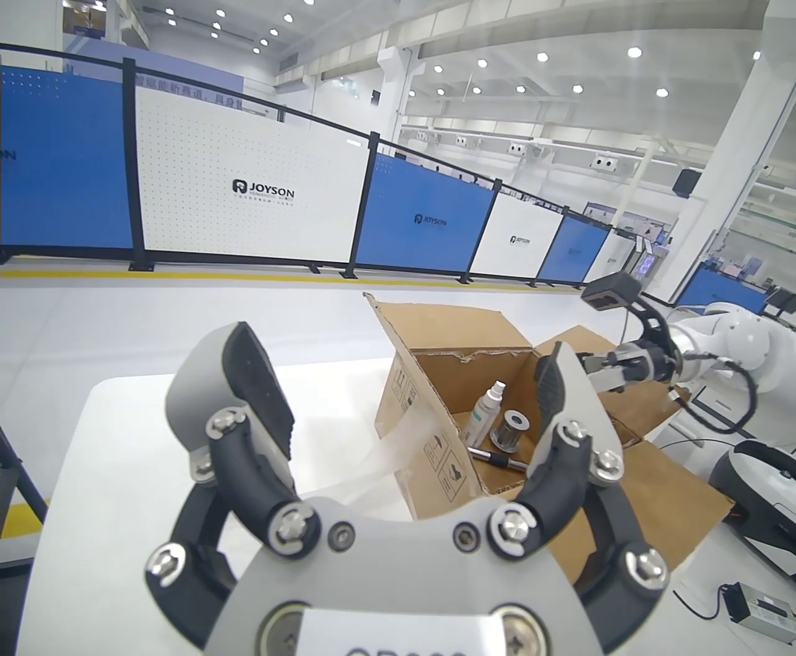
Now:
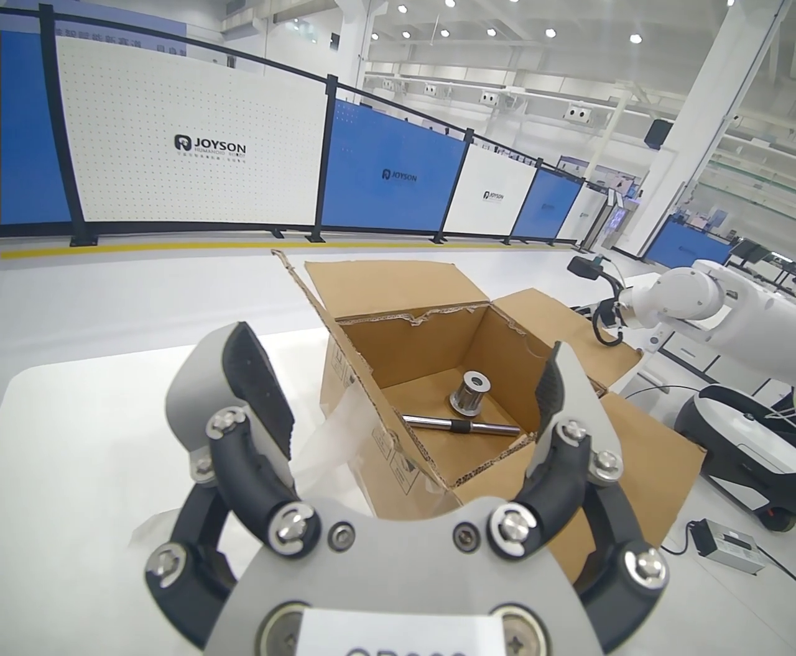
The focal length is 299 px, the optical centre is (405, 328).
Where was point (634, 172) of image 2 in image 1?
[663, 219]
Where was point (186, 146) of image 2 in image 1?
[242, 190]
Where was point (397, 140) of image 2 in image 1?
[430, 188]
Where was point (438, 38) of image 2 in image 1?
[470, 94]
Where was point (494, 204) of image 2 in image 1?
[520, 247]
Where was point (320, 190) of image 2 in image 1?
[356, 231]
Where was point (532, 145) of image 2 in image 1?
[558, 192]
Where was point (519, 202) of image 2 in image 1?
[545, 247]
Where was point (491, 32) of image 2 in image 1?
[520, 89]
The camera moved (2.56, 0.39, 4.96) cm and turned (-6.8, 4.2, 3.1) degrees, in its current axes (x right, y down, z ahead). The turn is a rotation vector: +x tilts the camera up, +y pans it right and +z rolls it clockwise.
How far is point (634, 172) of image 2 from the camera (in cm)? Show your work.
In image 1: (663, 219)
Lens distortion: too large to triangulate
Depth ≈ 638.9 cm
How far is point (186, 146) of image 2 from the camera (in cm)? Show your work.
In image 1: (242, 190)
Lens distortion: too large to triangulate
Depth ≈ 173.1 cm
